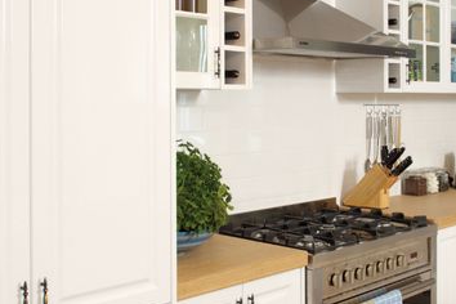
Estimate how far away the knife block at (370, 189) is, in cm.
363.7
